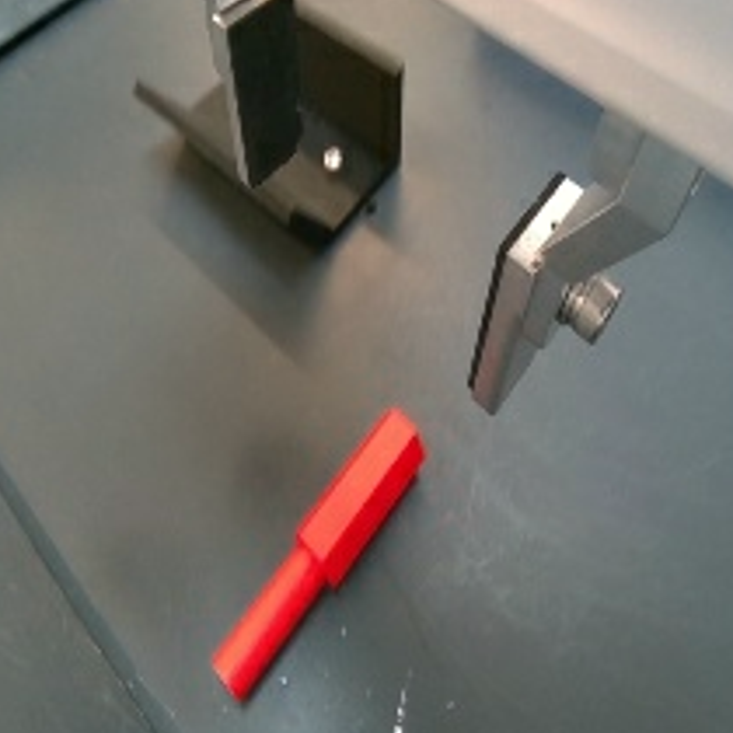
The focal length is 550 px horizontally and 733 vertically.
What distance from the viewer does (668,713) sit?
0.19 metres

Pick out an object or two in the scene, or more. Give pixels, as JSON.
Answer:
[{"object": "fixture", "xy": [312, 134]}]

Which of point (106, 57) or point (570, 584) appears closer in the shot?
point (570, 584)

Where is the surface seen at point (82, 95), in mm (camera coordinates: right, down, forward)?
(-186, -133, 345)

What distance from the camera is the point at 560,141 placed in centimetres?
31.7

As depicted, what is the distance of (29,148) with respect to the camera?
325 mm

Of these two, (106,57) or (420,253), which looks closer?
(420,253)

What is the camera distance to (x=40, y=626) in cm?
19.2

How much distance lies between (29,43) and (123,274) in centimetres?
19.4

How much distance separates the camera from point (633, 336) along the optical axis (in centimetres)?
26.0

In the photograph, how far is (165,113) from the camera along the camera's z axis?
0.28m

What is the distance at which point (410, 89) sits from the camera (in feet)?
1.11

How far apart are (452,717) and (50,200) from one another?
293mm

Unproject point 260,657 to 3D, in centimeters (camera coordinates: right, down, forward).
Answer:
(-3.8, 7.7, 19.0)

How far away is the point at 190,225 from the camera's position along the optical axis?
295mm

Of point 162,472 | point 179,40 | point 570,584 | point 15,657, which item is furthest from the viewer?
point 179,40

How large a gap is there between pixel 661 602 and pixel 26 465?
0.27 meters

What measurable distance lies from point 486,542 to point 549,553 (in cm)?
2.4
